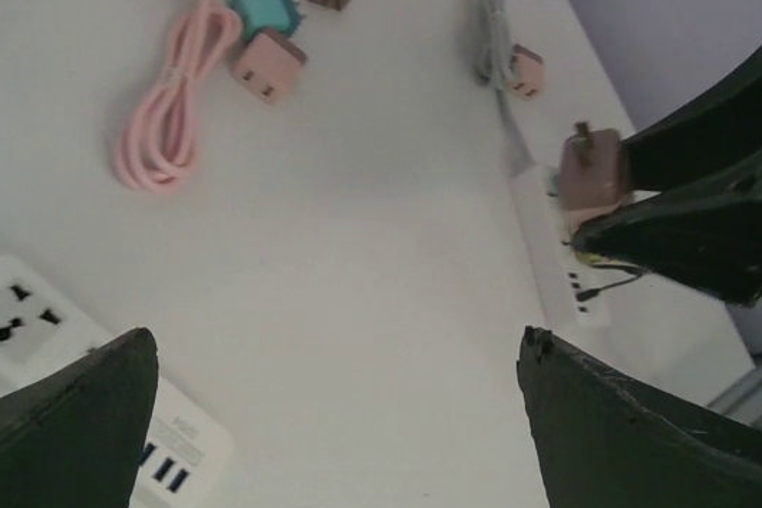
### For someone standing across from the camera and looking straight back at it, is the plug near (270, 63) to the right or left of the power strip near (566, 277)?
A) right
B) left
A

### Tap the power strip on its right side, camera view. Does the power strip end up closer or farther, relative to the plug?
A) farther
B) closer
B

